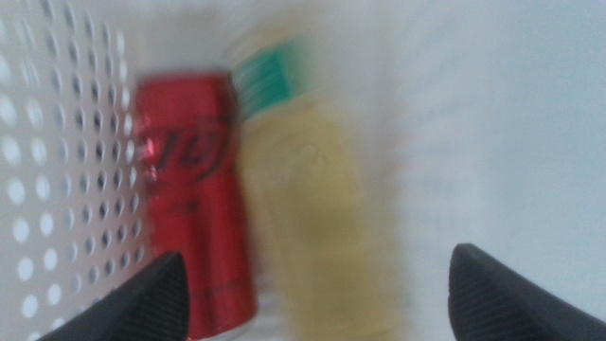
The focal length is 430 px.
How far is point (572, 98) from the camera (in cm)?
28.4
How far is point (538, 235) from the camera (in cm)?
28.7
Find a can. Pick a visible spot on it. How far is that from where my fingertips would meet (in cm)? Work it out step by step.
Where the fingertips would meet: at (317, 282), depth ≈ 11.9 cm
Can: at (189, 189), depth ≈ 22.5 cm
Ahead = object depth - fingertip depth = 22.5 - 11.9 = 10.6 cm
Right of the fingertips ≈ -6.3 cm
Down from the fingertips ≈ -2.1 cm
Total distance = √(ahead² + right² + down²) = √(10.6² + (-6.3)² + (-2.1)²) = 12.5 cm
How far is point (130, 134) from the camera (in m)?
0.258
